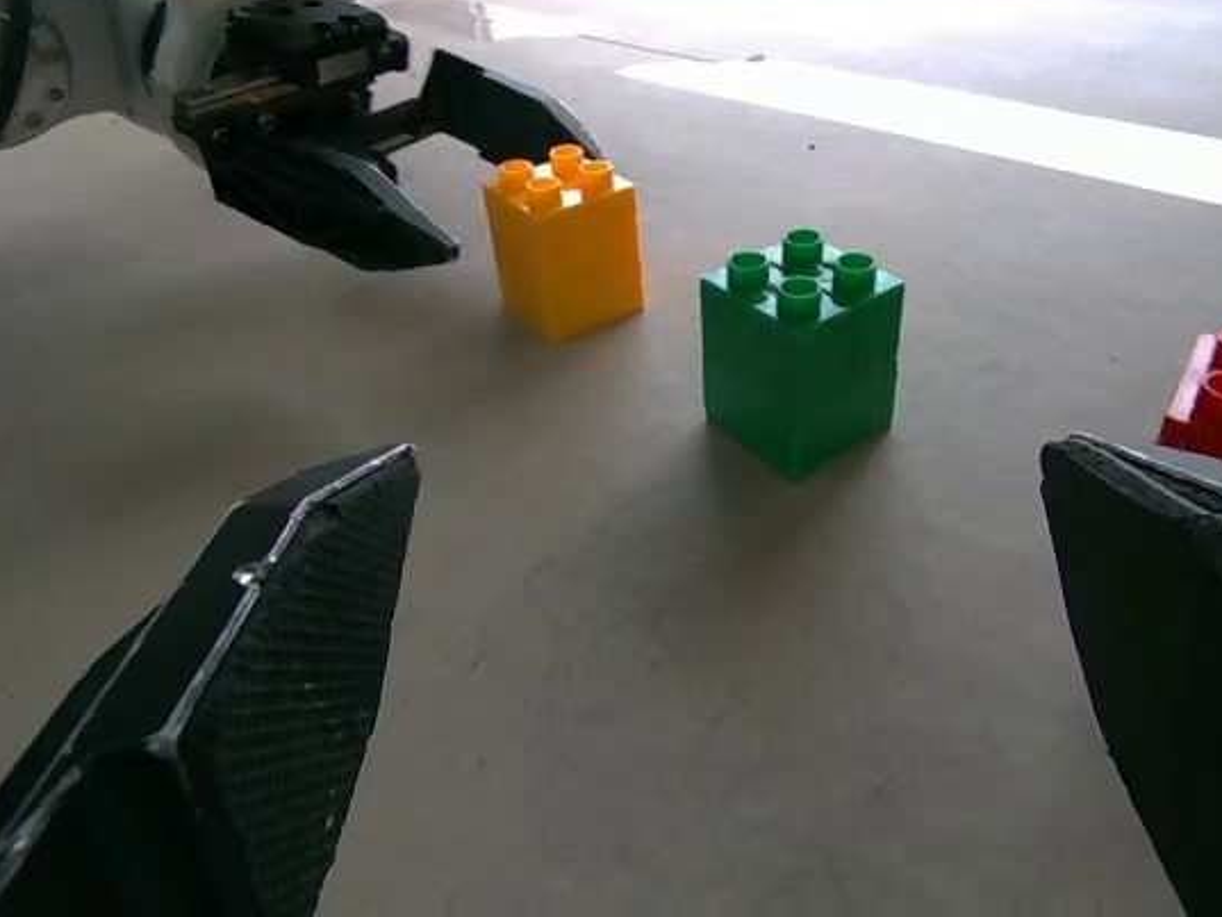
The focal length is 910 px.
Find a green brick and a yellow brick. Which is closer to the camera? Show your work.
Green brick: at (802, 342), depth ≈ 18.0 cm
Yellow brick: at (565, 212), depth ≈ 23.4 cm
Comparison: 18.0 < 23.4
Answer: green brick
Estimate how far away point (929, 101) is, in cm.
37.3
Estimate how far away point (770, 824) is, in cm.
13.1
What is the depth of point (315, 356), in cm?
24.9
